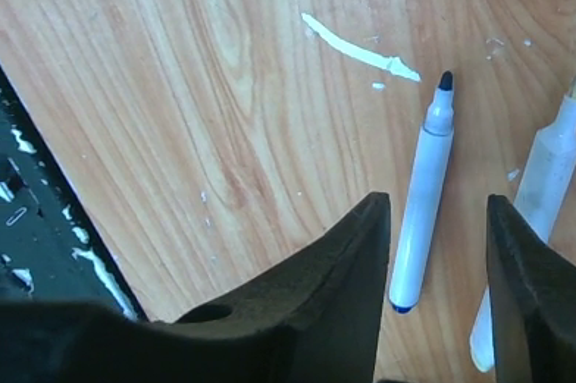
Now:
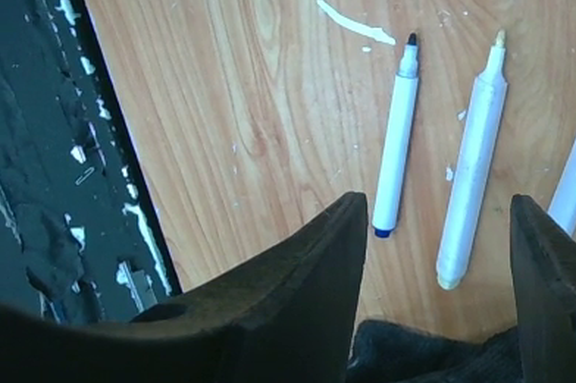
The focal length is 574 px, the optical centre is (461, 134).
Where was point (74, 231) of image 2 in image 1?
[17, 272]
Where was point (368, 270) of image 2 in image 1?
[384, 333]
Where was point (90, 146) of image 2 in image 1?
[16, 183]
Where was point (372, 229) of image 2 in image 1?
[388, 294]
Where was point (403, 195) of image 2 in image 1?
[428, 261]
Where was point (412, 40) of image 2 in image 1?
[445, 81]
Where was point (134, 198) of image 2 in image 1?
[84, 243]
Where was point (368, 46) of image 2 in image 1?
[380, 81]
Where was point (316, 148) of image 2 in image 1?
[312, 203]
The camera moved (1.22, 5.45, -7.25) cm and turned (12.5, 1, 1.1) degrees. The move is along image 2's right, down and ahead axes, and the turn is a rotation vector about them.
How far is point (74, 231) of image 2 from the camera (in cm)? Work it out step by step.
Same point in image 1: (17, 272)
Lens distortion: too large to triangulate
Depth ≈ 26.7 cm
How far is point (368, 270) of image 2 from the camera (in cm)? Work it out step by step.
Same point in image 1: (384, 333)
Lens distortion: small
Corrected for the turn = (384, 333) rotated by (-12.5, -1, -1.1) degrees = (370, 490)
Disparity in y = 490 − 270 = 220 px
Pixels from centre = 490 − 134 = 356 px
Depth = (focal length × move down − pixels from centre × move ahead) ÷ disparity = (574 × 5.45 − 356 × (-7.25)) ÷ 220 = (3128.3 − (-2581)) ÷ 220 = 5709.3 ÷ 220 = 26.0 cm
